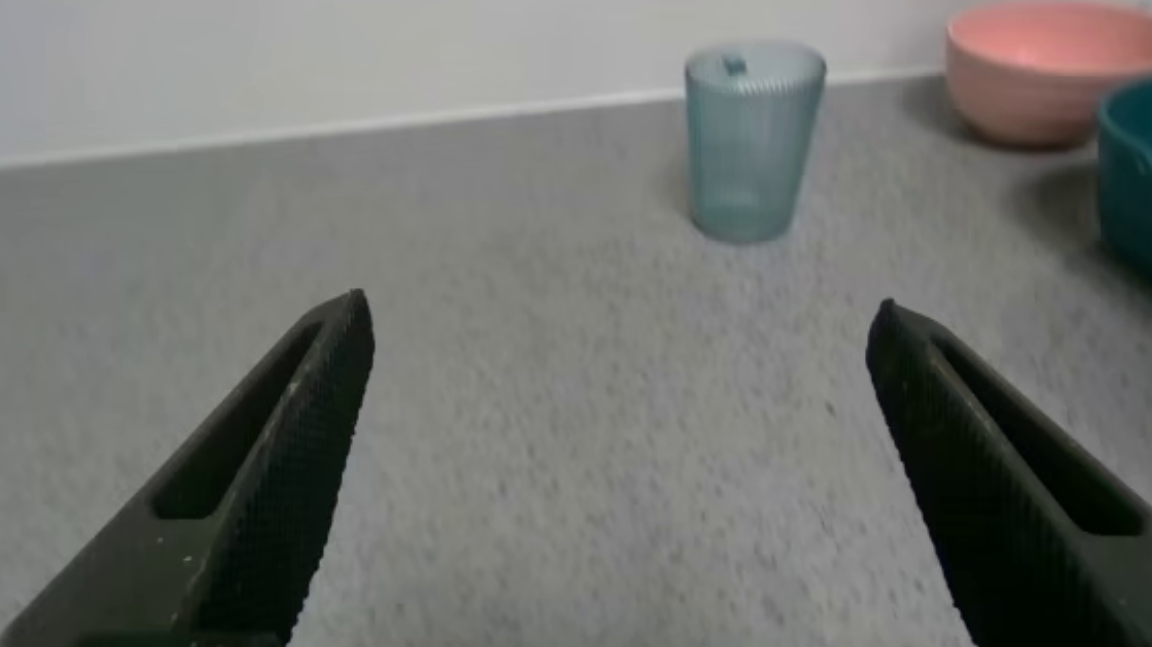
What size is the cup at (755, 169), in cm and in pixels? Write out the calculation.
Actual size ≈ 13.5 cm
Opposite edges: (755, 42), (755, 242)
Size in pixels = 242 − 42 = 200 px
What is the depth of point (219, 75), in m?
0.63
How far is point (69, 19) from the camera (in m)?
0.60
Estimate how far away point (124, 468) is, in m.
0.37
